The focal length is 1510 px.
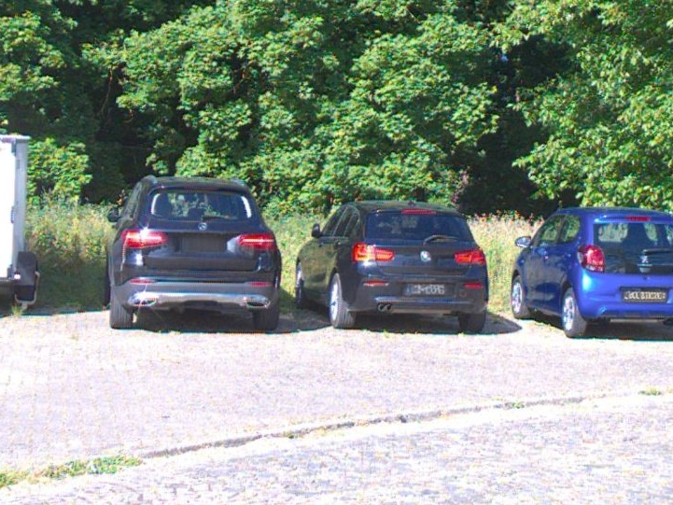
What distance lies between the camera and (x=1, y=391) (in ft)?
39.4

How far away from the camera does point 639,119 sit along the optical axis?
28083mm

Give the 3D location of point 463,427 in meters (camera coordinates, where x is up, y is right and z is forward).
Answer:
(-1.16, 0.88, 10.51)

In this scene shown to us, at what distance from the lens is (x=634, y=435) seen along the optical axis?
1021 centimetres

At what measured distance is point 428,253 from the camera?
16.7 m

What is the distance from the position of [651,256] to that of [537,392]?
18.0 ft

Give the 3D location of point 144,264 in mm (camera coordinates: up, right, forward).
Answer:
(-117, -2030, 15928)

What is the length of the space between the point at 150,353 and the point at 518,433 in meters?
5.26

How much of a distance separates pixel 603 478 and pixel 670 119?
19860 mm

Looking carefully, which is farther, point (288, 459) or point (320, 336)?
point (320, 336)

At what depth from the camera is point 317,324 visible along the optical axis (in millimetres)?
17629

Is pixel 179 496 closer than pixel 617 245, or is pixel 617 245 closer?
pixel 179 496

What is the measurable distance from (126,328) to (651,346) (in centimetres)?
579

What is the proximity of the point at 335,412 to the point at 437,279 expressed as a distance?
5892mm

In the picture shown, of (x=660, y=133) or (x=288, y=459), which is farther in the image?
(x=660, y=133)

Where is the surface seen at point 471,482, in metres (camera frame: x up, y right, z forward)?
(-1.21, 0.75, 8.38)

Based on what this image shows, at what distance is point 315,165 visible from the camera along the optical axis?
29623mm

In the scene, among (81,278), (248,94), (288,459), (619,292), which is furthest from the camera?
(248,94)

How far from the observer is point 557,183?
37.0 meters

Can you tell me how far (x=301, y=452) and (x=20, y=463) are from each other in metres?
1.74

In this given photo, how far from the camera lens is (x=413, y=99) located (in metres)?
29.4

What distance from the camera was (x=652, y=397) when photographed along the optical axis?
12.6 m

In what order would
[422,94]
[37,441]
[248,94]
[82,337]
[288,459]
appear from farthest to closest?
[248,94] → [422,94] → [82,337] → [37,441] → [288,459]
